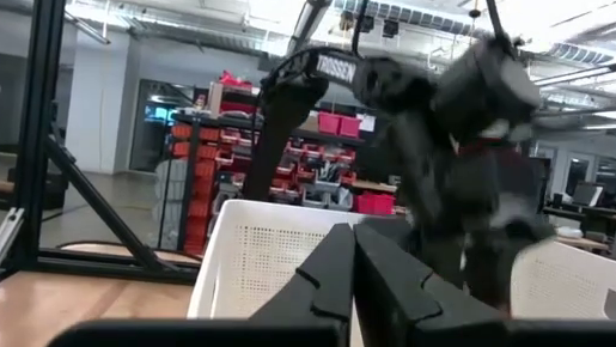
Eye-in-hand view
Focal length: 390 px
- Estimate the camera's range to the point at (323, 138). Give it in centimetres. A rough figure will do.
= 211
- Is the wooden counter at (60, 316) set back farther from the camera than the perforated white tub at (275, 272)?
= Yes.
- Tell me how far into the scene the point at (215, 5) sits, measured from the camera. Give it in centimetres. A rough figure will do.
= 392
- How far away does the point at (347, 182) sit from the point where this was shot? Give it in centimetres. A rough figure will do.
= 214
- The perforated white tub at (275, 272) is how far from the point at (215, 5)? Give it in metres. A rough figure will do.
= 4.05
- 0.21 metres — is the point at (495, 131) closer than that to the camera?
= No.
